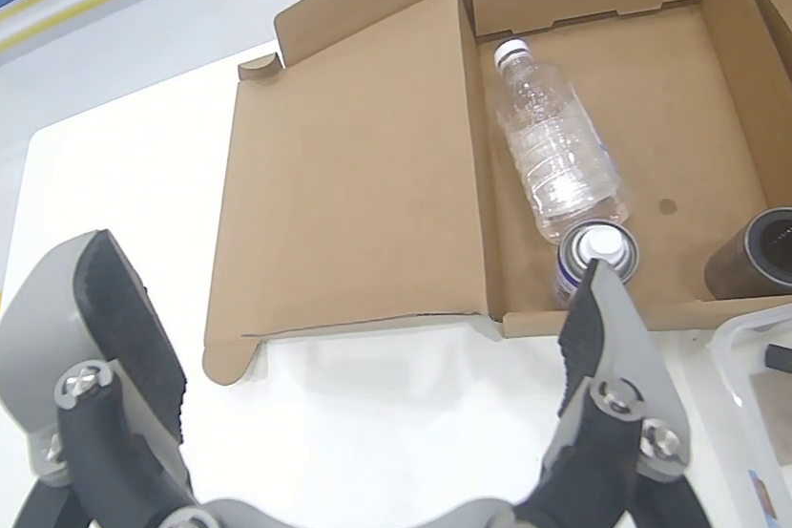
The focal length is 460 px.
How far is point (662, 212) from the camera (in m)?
0.353
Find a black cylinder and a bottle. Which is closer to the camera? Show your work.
Black cylinder: at (786, 249), depth ≈ 27.0 cm
Bottle: at (570, 179), depth ≈ 33.2 cm
Comparison: 27.0 < 33.2
Answer: black cylinder
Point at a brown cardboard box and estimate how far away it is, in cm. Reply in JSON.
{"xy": [375, 197], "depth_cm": 38.6}
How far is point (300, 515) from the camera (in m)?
0.357
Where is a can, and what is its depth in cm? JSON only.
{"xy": [591, 239], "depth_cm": 26.1}
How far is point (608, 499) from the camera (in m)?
0.069
